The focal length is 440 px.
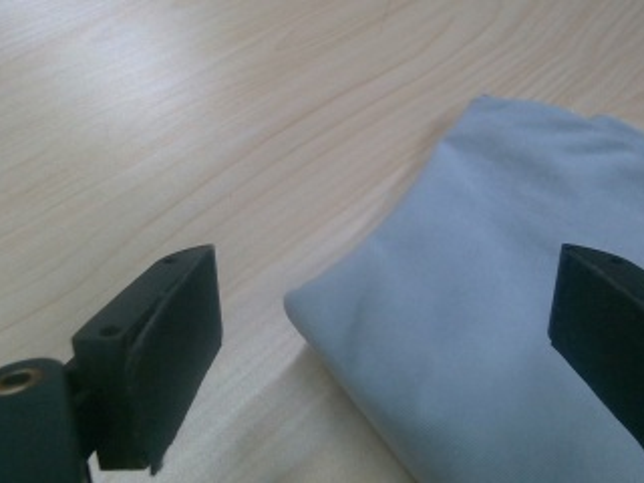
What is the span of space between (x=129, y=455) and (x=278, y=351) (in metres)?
0.09

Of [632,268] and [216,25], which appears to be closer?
[632,268]

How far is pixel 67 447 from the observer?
0.05m

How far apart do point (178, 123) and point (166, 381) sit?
165mm

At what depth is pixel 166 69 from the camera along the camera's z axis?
23.1 centimetres

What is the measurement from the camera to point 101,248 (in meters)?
0.17

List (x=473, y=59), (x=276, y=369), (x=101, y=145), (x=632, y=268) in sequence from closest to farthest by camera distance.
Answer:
(x=632, y=268) < (x=276, y=369) < (x=101, y=145) < (x=473, y=59)

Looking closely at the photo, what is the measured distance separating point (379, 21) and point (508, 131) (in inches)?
4.51

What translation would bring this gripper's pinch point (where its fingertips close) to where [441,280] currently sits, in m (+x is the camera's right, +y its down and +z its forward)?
(0.032, 0.009, 0.057)

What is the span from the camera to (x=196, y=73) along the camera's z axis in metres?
0.23

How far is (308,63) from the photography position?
240 millimetres

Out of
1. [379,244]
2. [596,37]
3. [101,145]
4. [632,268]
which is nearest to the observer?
[632,268]

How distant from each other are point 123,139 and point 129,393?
0.551ft

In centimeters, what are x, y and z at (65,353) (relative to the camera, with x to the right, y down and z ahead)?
(-8.8, 3.8, 15.3)

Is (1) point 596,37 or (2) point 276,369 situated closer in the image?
(2) point 276,369

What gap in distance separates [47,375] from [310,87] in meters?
0.20

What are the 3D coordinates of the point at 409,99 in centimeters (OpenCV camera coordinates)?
(4.7, -7.6, 23.0)

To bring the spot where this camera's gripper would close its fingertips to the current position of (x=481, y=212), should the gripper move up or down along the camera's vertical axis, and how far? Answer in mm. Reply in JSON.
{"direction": "up", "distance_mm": 19}

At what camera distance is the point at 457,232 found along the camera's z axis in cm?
18.2

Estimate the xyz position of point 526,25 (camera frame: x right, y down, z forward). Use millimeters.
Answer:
(133, -140, 275)

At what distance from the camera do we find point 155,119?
0.21 metres

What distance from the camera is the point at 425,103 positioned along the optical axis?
9.02 inches

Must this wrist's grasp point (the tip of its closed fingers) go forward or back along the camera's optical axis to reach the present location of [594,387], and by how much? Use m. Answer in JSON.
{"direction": "back", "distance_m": 0.031}

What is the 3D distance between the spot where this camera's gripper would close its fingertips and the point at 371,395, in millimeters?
48

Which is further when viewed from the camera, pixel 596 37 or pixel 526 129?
pixel 596 37

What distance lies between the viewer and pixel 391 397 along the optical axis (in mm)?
135

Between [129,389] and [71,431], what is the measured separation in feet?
0.04
